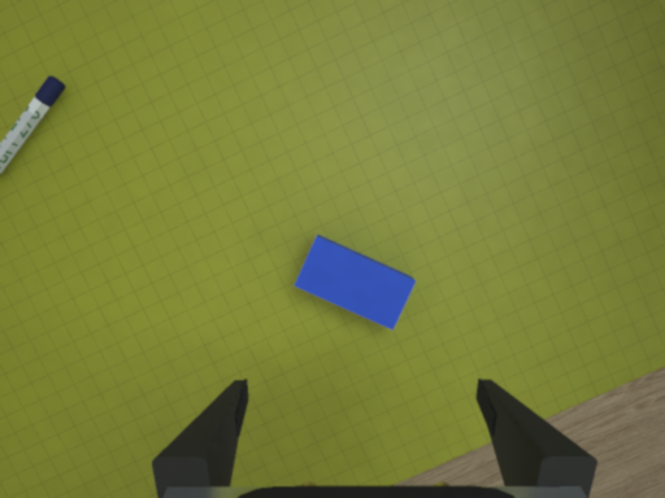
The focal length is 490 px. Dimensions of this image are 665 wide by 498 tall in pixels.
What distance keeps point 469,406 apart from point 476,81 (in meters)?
0.19

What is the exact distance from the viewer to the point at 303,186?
0.28 m

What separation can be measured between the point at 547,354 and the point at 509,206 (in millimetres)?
89

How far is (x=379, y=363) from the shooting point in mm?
287

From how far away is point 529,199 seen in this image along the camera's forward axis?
27.8 centimetres

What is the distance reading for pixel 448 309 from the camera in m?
0.28

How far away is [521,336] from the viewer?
284 mm

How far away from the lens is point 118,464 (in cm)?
29.4

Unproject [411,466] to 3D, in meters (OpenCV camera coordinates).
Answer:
(0.046, 0.129, 0.292)

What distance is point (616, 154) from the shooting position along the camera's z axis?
0.28m

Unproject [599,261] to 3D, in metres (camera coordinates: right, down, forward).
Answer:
(0.152, 0.007, 0.280)

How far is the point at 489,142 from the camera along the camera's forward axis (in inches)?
10.86

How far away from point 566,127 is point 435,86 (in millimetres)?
77

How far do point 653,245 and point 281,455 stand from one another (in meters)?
0.25

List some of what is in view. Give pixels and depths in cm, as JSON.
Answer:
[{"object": "block", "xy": [355, 282], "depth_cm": 26.3}]
